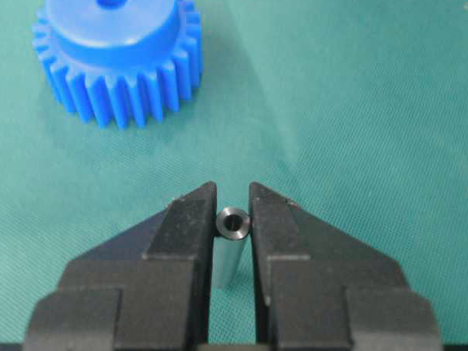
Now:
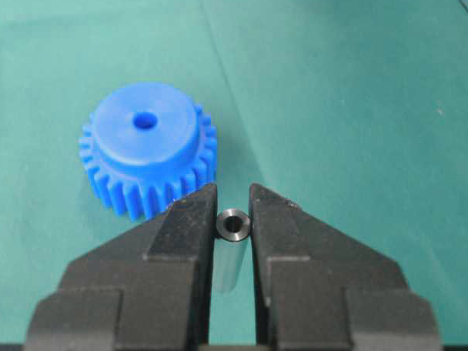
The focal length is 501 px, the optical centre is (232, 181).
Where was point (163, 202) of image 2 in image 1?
[136, 97]
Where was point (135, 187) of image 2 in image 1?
[101, 78]
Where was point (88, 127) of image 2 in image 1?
[43, 12]
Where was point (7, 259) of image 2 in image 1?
out of view
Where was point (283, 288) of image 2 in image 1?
on the gripper
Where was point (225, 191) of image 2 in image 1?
[213, 93]
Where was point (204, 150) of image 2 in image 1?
[186, 37]
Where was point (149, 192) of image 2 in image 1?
[118, 83]
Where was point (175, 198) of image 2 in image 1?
[151, 96]
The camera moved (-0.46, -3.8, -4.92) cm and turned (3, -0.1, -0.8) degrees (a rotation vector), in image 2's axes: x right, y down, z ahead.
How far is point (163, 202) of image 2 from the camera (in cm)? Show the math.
Same point in image 1: (136, 97)
Lens distortion: small
Corrected for the turn = (136, 97) rotated by (-3, 0.1, 0.8) degrees = (139, 122)
Shift in y = 122 - 202 = -80 px
Pixels from centre = 122 - 181 = -59 px
Depth = (focal length · move down - pixels from centre · move ahead) / shift = (501 · (-3.8) - (-59) · (-4.92)) / (-80) = (-1903.8 - 290.28) / (-80) = -2194.08 / (-80) = 27.4 cm
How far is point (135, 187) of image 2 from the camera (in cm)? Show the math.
Same point in image 1: (101, 78)
Lens distortion: small
Corrected for the turn = (101, 78) rotated by (-3, 0.1, 0.8) degrees = (104, 103)
Shift in y = 103 - 187 = -84 px
Pixels from centre = 103 - 181 = -78 px
Depth = (focal length · move down - pixels from centre · move ahead) / shift = (501 · (-3.8) - (-78) · (-4.92)) / (-84) = (-1903.8 - 383.76) / (-84) = -2287.56 / (-84) = 27.2 cm
